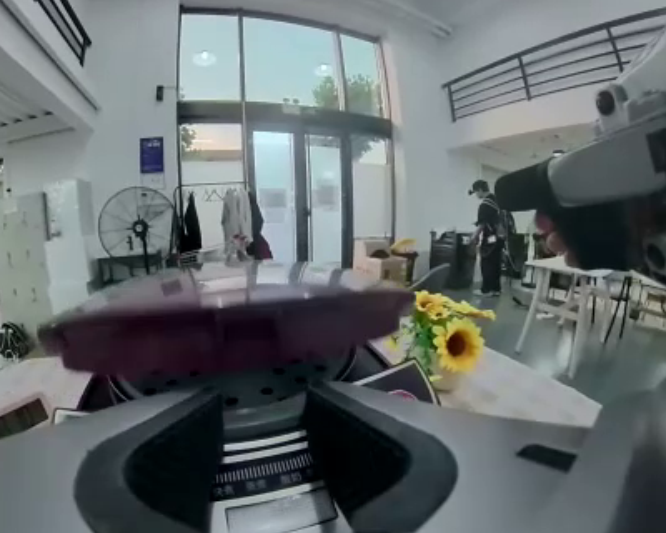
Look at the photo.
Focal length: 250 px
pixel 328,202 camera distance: 3994 millimeters
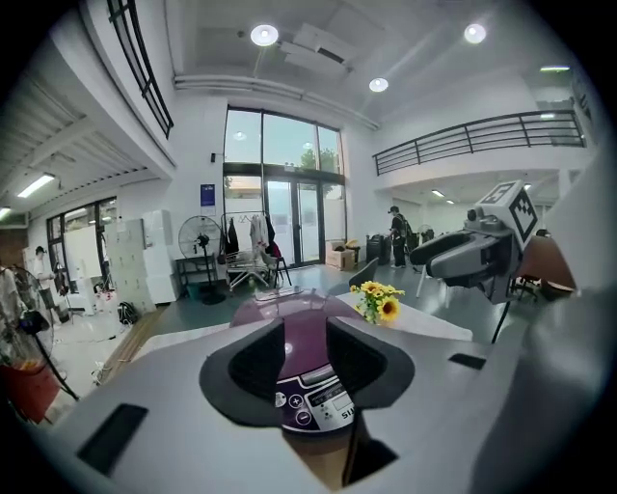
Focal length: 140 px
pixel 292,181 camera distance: 3691 millimeters
